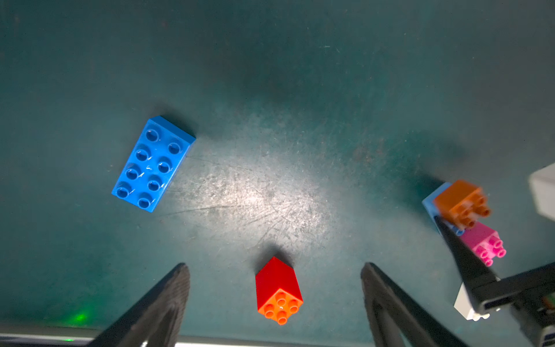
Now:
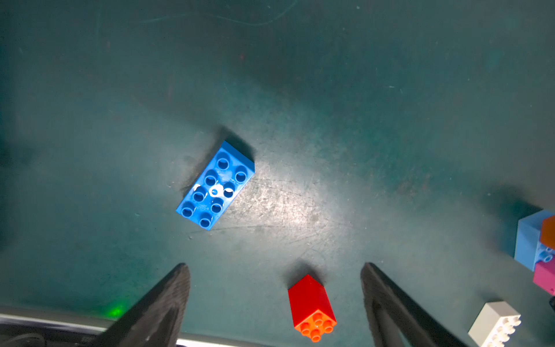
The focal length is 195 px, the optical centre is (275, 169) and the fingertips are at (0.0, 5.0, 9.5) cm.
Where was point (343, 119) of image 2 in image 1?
[282, 84]
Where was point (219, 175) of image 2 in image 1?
[151, 150]
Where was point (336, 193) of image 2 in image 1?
[289, 165]
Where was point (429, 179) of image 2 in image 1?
[383, 142]
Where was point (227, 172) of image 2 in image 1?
[159, 144]
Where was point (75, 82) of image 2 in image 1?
out of view
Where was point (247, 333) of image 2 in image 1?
[220, 327]
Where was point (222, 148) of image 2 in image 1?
[151, 120]
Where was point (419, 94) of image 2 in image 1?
[357, 53]
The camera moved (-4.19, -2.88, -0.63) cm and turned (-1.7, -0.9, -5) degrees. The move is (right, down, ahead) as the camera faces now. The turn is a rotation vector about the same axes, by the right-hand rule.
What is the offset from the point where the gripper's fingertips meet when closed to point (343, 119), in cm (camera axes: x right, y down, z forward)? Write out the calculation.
Match in image 1: (282, 84)
Lens distortion: small
With the camera's turn undone = (282, 84) rotated by (1.7, 0.9, 5) degrees = (293, 78)
Parallax in x = 293 − 343 = -50 px
Pixels from centre = 293 − 275 = 18 px
Depth = (focal length × move right − pixels from centre × move ahead) / parallax = (195 × (-4.19) − 18 × (-0.63)) / (-50) = (-817.05 − (-11.34)) / (-50) = -805.71 / (-50) = 16.1 cm
Right of the camera ≈ 5.6 cm
Down from the camera ≈ -3.9 cm
Offset = (right, down, depth) − fingertips = (5.6, -3.9, 16.1) − (0.0, 5.0, 9.5) = (5.6, -8.9, 6.6) cm
Is that point where the fingertips would close? no
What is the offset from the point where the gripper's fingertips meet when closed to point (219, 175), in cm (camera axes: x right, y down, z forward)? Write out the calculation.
Match in image 1: (151, 150)
Lens distortion: small
With the camera's turn undone = (151, 150) rotated by (1.7, 0.9, 5) degrees = (157, 134)
Parallax in x = 157 − 219 = -62 px
Pixels from centre = 157 − 275 = -118 px
Depth = (focal length × move right − pixels from centre × move ahead) / parallax = (195 × (-4.19) − (-118) × (-0.63)) / (-62) = (-817.05 − 74.34) / (-62) = -891.39 / (-62) = 14.4 cm
Right of the camera = (x − centre x) × depth / focal length = (219 − 275) × 14.4 / 195 = -4.1 cm
Down from the camera = (y − centre y) × depth / focal length = (175 − 169) × 14.4 / 195 = 0.4 cm
Offset = (right, down, depth) − fingertips = (-4.1, 0.4, 14.4) − (0.0, 5.0, 9.5) = (-4.1, -4.6, 4.9) cm
Is that point where the fingertips would close? no
